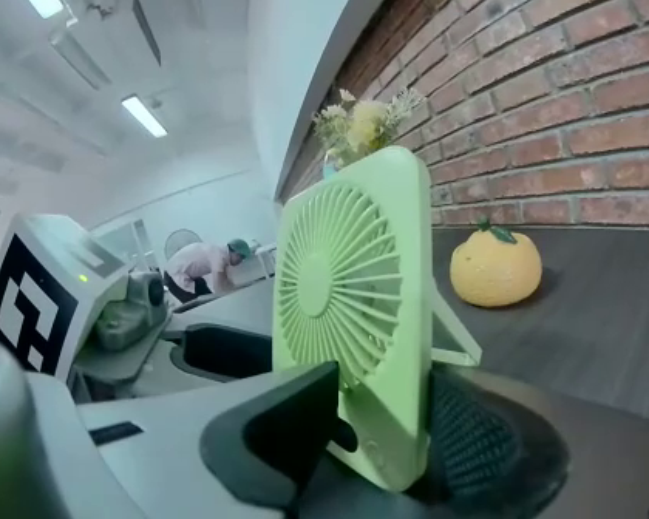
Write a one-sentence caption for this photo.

A light green fan stands between black gripper fingers on a dark table, with a yellow-orange fruit and a brick wall behind it.

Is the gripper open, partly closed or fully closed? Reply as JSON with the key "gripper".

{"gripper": "partly closed"}

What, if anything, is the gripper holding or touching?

A light green desk fan

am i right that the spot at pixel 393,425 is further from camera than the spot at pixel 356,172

no

